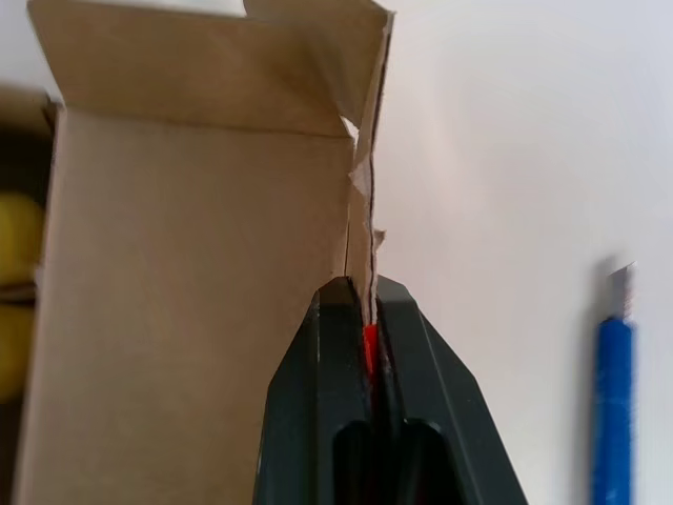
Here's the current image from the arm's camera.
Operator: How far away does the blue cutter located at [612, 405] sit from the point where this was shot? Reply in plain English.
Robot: About 17.1 cm from the camera.
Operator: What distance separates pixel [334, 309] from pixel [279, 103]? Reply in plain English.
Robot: Just about 7.4 cm.
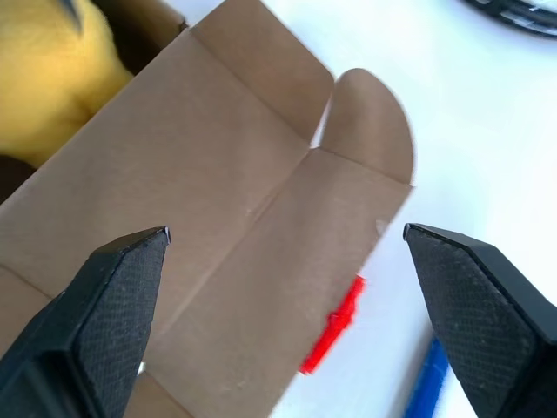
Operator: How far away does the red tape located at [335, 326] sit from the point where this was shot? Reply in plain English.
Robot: About 18.9 cm from the camera.
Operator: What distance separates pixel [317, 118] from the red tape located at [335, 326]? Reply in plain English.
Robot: Just about 12.7 cm.
